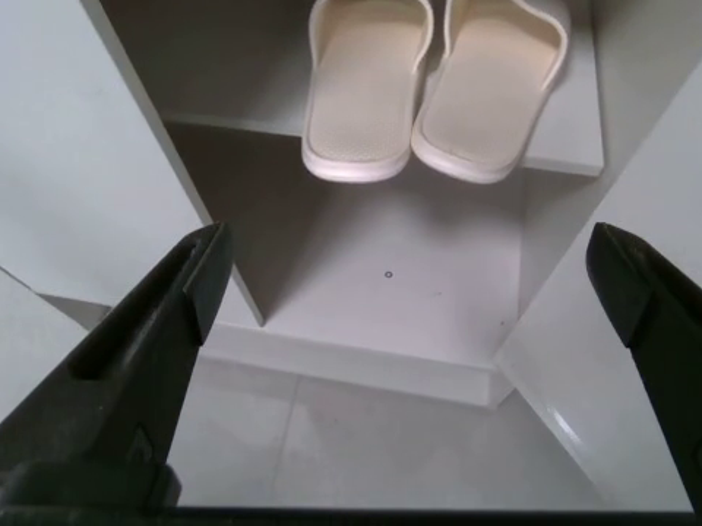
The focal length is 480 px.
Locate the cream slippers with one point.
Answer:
(435,81)

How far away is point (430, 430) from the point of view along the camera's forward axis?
0.56m

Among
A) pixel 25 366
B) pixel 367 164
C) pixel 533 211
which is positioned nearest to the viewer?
pixel 367 164

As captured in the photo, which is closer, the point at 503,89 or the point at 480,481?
the point at 503,89

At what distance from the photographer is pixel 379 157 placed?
0.30 metres

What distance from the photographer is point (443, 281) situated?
0.50 meters

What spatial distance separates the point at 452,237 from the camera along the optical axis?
522 millimetres

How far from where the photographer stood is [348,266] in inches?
20.53

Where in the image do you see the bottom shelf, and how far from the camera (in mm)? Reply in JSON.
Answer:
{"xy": [383, 278], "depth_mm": 509}

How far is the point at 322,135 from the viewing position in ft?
1.04

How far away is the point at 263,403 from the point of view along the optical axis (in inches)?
23.48

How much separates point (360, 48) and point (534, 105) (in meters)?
0.13

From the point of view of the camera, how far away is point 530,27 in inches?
13.13

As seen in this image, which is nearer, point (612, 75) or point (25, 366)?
point (612, 75)

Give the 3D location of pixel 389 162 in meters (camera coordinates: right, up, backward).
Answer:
(0.025, 0.064, -0.304)

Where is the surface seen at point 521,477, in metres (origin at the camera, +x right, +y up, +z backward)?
(0.196, -0.247, -0.537)

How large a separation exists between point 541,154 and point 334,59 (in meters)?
0.16

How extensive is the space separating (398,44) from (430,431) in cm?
42.7

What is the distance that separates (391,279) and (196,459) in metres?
0.33
